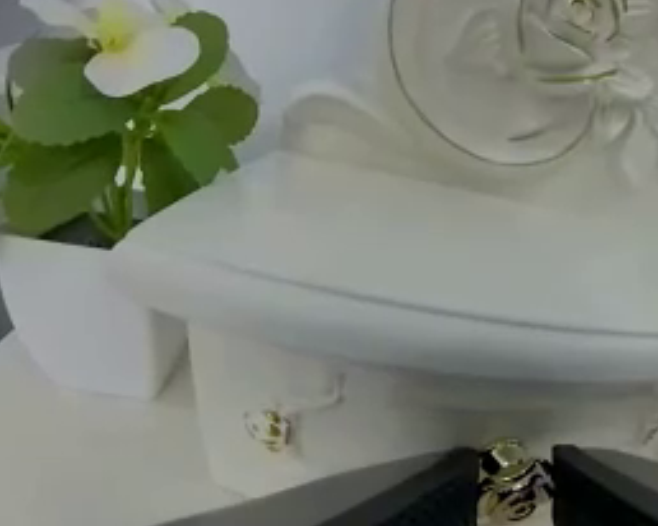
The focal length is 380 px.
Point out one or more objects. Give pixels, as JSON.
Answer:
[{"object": "small gold drawer knob", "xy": [513, 486]}]

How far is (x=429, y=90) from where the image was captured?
6.53 inches

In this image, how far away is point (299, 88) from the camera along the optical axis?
0.601 ft

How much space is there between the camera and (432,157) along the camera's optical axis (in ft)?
0.589

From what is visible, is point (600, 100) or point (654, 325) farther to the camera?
point (600, 100)

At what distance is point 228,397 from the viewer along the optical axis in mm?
120

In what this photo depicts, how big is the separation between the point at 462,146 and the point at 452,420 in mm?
131

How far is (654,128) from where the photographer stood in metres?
0.156

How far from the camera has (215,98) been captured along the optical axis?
0.128m

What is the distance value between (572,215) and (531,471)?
0.151 meters

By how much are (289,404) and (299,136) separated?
0.416 ft

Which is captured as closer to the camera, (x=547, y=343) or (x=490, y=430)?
(x=547, y=343)

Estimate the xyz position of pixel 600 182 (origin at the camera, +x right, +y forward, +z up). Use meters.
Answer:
(0.147, 0.175, 0.047)

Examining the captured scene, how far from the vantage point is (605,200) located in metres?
0.178

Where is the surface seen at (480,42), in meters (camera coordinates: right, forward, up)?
(0.060, 0.151, 0.101)

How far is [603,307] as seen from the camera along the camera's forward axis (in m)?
0.075

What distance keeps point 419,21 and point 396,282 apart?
13.6 centimetres

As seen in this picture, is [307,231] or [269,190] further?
[269,190]
